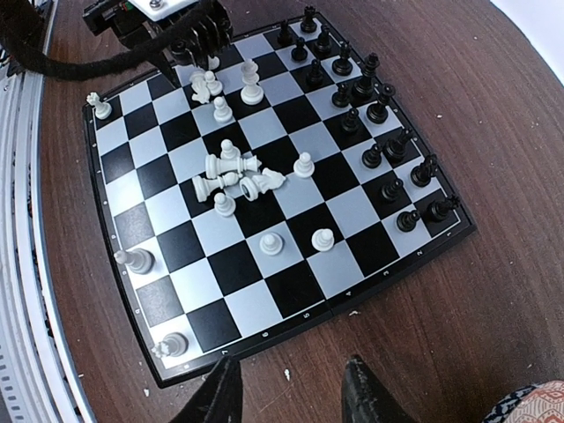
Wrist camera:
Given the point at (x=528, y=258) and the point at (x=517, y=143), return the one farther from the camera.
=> The point at (x=517, y=143).
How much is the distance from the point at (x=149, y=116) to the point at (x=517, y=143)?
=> Approximately 0.383 m.
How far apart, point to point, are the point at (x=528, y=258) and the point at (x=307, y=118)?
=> About 0.251 m.
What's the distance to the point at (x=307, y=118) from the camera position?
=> Estimated at 0.242 m.
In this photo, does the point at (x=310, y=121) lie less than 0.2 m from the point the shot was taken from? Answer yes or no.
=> No.
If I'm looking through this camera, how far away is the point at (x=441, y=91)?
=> About 0.275 m.
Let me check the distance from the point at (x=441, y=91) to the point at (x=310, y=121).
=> 0.160 m or so.
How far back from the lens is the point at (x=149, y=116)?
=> Roughly 0.245 m from the viewpoint.
